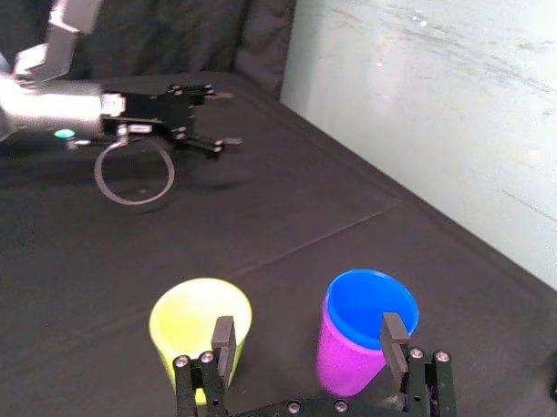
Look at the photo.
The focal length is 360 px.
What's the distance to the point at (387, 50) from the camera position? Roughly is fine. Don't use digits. thirty-three inches
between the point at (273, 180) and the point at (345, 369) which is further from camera the point at (273, 180)
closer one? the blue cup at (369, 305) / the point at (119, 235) the blue cup at (369, 305)
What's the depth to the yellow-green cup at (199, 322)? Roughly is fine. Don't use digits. eleven inches
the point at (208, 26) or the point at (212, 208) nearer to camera the point at (212, 208)
